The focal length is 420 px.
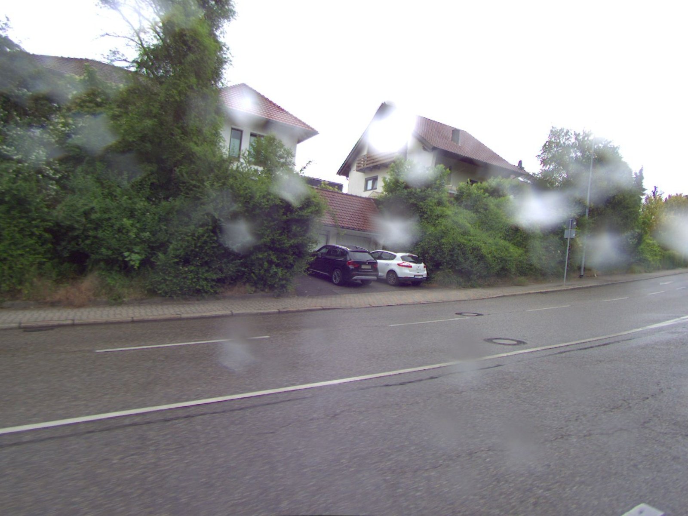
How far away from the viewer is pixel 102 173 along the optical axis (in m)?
12.3

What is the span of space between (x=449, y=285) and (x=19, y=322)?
51.5ft

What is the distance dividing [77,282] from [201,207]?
3.79 m

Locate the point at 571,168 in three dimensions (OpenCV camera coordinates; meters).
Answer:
(15.57, -5.91, 29.80)

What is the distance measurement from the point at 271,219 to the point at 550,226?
63.4 ft

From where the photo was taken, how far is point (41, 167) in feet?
38.2

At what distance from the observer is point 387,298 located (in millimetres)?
15034

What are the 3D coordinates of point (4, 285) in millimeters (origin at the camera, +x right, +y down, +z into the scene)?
(-8230, 648, 9894)

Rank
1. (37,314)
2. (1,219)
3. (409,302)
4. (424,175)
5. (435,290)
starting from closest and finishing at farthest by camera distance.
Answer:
(37,314)
(1,219)
(409,302)
(435,290)
(424,175)

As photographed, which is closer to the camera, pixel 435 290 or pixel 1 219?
pixel 1 219

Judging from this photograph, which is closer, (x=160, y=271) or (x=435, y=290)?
(x=160, y=271)

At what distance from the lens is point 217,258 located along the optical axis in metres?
12.7

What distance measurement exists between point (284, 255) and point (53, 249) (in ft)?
21.6

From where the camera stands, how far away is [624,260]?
133 feet

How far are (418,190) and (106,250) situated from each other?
1530 cm

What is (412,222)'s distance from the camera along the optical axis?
21569 millimetres

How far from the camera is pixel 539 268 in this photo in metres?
25.4

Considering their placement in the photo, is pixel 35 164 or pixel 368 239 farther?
pixel 368 239

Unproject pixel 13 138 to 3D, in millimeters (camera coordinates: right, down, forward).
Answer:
(-8924, -3106, 11078)

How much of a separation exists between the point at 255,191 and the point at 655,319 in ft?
36.8

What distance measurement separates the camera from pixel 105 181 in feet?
39.5

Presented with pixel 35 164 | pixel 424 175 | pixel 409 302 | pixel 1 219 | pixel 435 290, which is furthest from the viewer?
pixel 424 175

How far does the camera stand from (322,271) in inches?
717
